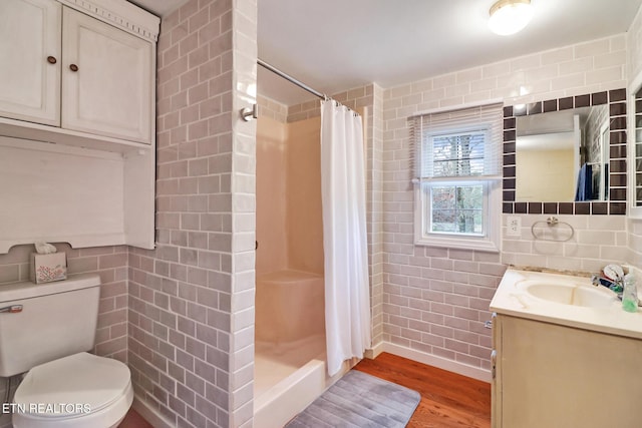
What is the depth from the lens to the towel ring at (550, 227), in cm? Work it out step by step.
Edges: (530, 227), (574, 230)
True size across the line of sight ≈ 30.2 cm
Apparent size = √((574 - 530)² + (230 - 227)²) = 44 px
Focal length ≈ 290 px
Depth = focal length × true size / apparent size = 290 × 30.2 / 44 = 199.0 cm
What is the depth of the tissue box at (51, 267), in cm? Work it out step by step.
Edges: (30, 267), (67, 267)
True size across the line of sight ≈ 19.7 cm
Apparent size = 67 - 30 = 37 px
Depth = focal length × true size / apparent size = 290 × 19.7 / 37 = 154.4 cm
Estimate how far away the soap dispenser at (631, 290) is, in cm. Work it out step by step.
Edges: (630, 272), (630, 312)
True size across the line of sight ≈ 17.9 cm
Apparent size = 312 - 272 = 40 px
Depth = focal length × true size / apparent size = 290 × 17.9 / 40 = 129.8 cm
